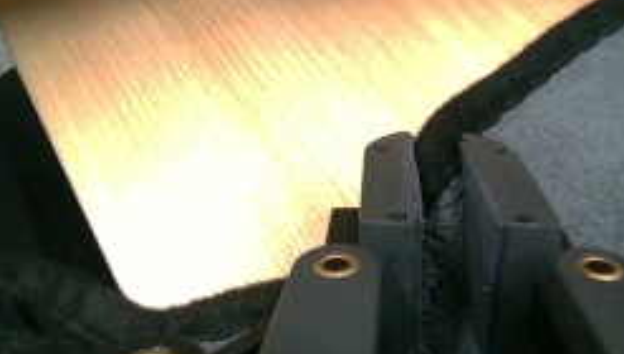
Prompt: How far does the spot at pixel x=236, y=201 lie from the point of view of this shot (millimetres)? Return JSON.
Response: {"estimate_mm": 131}

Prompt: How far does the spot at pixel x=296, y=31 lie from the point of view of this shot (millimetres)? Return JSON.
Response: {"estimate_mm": 154}

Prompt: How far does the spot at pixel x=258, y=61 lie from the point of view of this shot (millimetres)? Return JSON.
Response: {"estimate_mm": 150}

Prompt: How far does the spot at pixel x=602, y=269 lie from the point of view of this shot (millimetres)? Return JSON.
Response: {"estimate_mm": 66}

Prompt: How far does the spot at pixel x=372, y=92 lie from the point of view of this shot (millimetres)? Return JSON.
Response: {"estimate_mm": 142}

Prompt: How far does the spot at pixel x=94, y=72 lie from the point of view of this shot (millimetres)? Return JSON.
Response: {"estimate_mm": 153}

